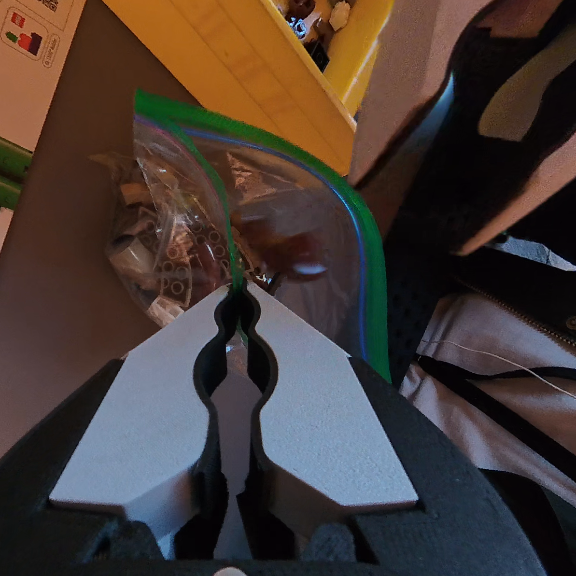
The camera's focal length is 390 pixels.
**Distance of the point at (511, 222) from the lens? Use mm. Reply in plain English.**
Maybe 112 millimetres.

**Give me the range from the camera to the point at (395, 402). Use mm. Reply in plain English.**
It's about 85 millimetres away.

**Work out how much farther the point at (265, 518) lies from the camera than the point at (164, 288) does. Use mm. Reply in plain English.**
The point at (265, 518) is 133 millimetres farther back.

